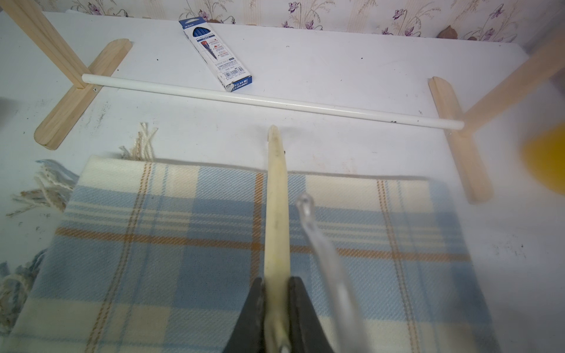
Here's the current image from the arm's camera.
Of the scarf located at (183, 244) and the worktop located at (336, 61), the lower depth value goes to the scarf.
Along the viewing axis, the surface at (303, 270) lies beyond the surface at (270, 247) by 109 mm.
distance from the scarf located at (183, 244) to the surface at (353, 35) is roughly 489 mm
As the crow flies, the surface at (232, 172) to the worktop located at (336, 61) is 299 mm.
